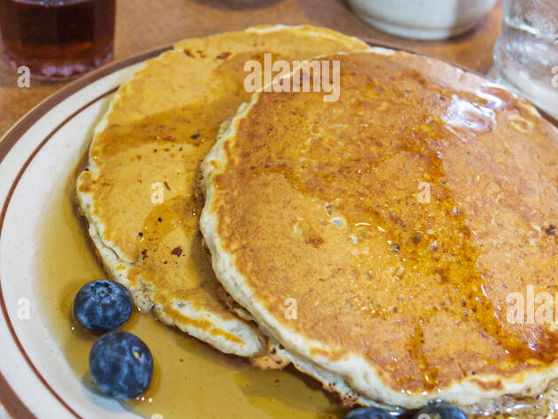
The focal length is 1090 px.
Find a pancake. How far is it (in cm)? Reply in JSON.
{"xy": [167, 174], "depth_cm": 38.0}
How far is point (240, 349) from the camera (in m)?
0.34
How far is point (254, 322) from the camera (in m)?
0.34
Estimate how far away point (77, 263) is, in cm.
36.5
